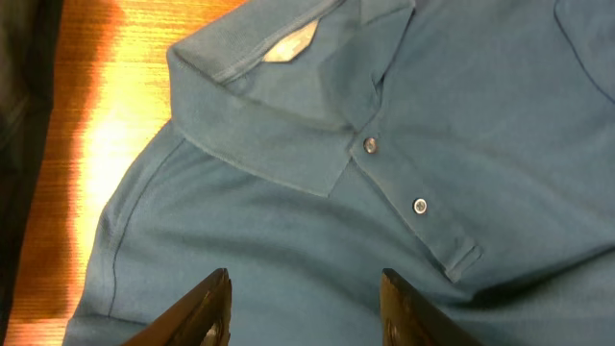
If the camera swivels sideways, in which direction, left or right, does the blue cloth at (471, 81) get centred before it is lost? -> right
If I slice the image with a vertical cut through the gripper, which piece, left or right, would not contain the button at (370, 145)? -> left
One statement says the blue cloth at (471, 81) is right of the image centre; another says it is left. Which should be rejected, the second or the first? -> the second
